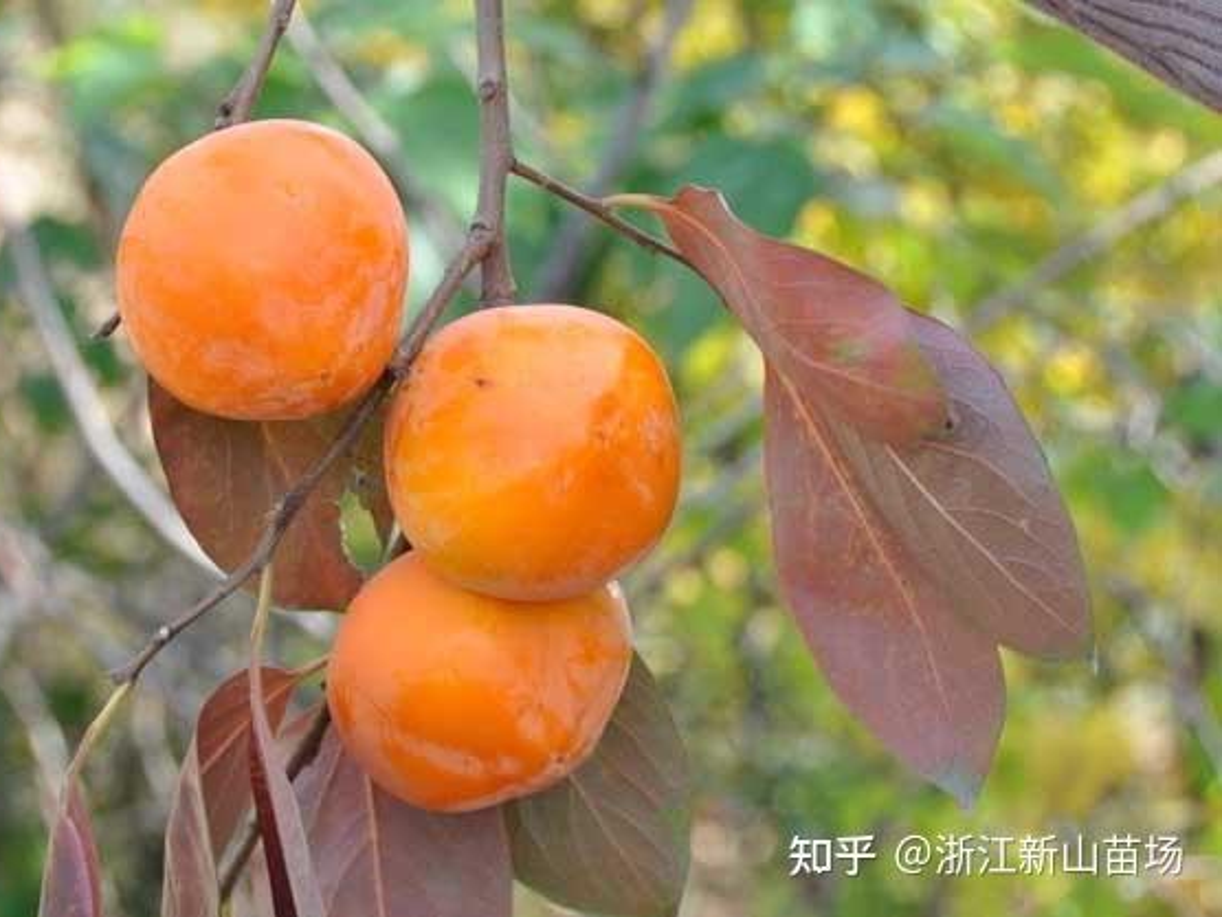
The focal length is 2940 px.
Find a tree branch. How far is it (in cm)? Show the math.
Location: (326, 458)
Opposite edges: (119, 682), (489, 238)
Size in pixels = √((489 - 119)² + (682 - 238)²) = 578 px
True size ≈ 12.0 cm
Depth = focal length × true size / size in pixels = 2940 × 12.0 / 578 = 61.0 cm
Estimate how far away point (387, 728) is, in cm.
61.6
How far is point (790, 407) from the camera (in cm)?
65.3
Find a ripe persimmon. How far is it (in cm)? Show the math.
Location: (264, 271)
Opposite edges: (209, 412), (319, 126)
Size in pixels = √((319 - 209)² + (412 - 126)²) = 306 px
True size ≈ 6.2 cm
Depth = focal length × true size / size in pixels = 2940 × 6.2 / 306 = 59.6 cm
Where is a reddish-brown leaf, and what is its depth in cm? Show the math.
Location: (875, 608)
Opposite edges: (770, 370), (976, 788)
Size in pixels = √((976 - 770)² + (788 - 370)²) = 466 px
True size ≈ 10.2 cm
Depth = focal length × true size / size in pixels = 2940 × 10.2 / 466 = 64.4 cm
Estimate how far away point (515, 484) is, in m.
0.594
